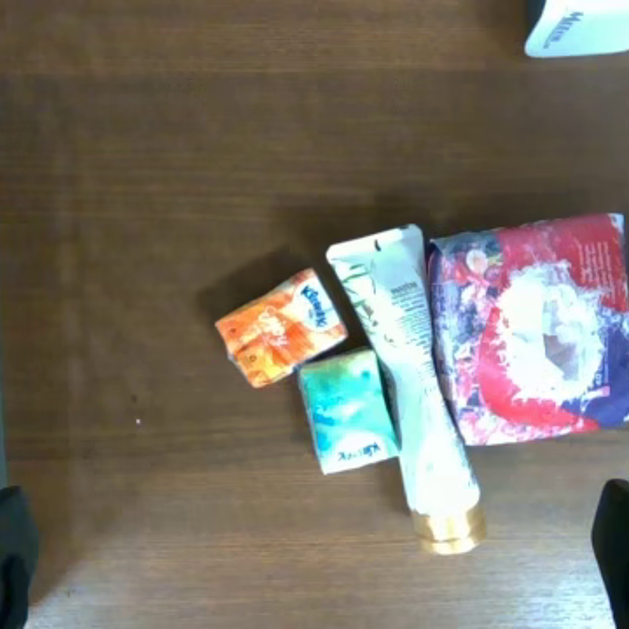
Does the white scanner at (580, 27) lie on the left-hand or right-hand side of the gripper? right
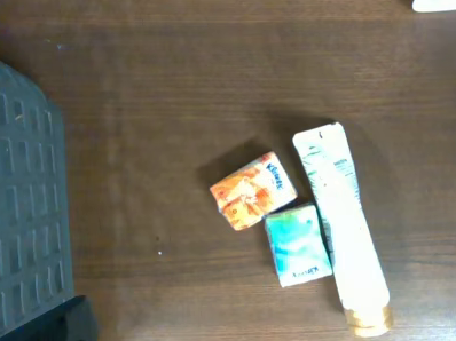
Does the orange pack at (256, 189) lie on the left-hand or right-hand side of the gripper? left
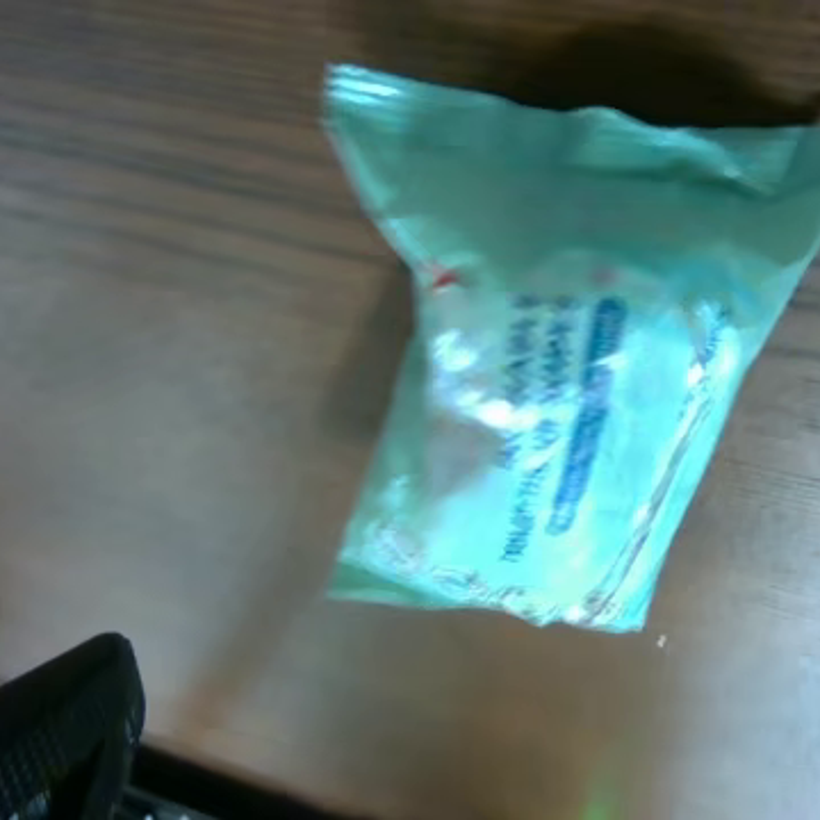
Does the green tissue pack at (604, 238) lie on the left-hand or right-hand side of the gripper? right
